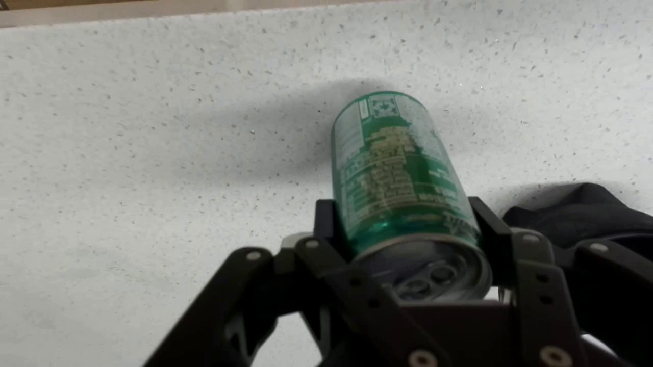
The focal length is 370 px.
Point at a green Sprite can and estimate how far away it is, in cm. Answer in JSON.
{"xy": [402, 203], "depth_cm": 12.7}
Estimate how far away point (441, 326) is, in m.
0.090
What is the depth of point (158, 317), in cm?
38.4
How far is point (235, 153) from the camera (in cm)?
24.9
